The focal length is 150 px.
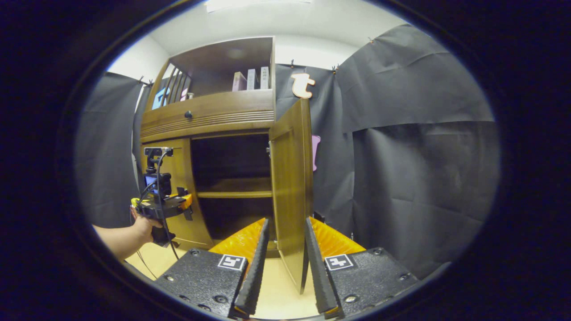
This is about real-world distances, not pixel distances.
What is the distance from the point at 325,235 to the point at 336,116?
1.134 metres

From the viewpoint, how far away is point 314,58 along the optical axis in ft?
3.478

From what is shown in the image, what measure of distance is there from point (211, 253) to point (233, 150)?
71.7cm

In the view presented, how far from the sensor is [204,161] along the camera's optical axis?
0.701 m

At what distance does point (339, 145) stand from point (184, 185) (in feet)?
3.375

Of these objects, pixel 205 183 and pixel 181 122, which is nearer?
pixel 181 122

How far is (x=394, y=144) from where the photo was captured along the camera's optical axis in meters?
0.561

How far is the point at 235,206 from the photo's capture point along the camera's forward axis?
0.762 meters

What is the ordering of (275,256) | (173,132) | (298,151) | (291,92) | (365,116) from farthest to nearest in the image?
(291,92) → (365,116) → (275,256) → (173,132) → (298,151)

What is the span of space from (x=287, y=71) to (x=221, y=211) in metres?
1.340

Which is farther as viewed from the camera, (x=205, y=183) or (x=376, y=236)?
(x=376, y=236)

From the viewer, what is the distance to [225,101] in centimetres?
39.2

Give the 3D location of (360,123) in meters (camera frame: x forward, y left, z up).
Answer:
(0.789, -0.471, 0.293)

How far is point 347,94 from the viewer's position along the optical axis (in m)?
0.916

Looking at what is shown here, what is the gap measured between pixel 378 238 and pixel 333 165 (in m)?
0.691

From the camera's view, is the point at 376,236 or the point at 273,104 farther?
the point at 376,236

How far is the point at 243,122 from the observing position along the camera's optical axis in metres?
0.403

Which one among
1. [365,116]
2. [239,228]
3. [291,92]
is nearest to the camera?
[239,228]

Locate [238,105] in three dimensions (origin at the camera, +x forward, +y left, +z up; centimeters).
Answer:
(39.8, 15.1, 20.7)

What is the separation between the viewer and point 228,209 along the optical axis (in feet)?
2.474

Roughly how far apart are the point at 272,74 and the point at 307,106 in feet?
1.326

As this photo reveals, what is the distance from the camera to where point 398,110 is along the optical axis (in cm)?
49.0

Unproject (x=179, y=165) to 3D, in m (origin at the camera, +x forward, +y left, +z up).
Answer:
(0.386, 0.359, -0.005)
